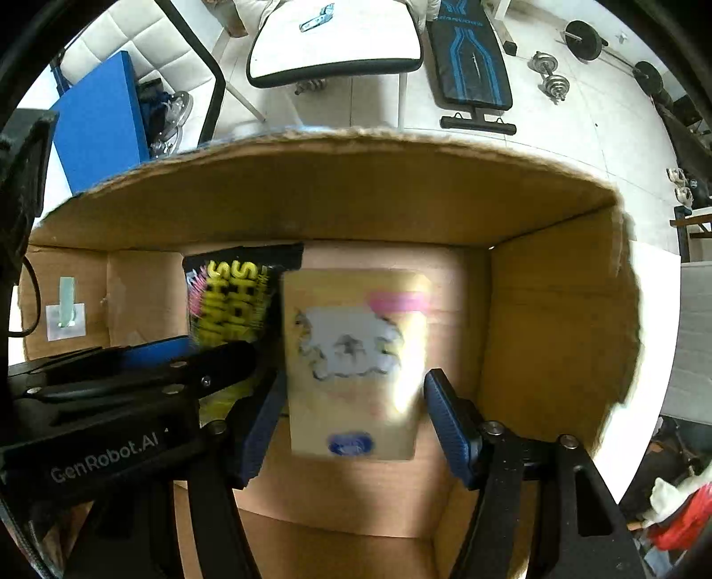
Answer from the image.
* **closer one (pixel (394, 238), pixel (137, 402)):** pixel (137, 402)
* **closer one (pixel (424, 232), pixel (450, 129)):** pixel (424, 232)
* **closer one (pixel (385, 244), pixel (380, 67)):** pixel (385, 244)
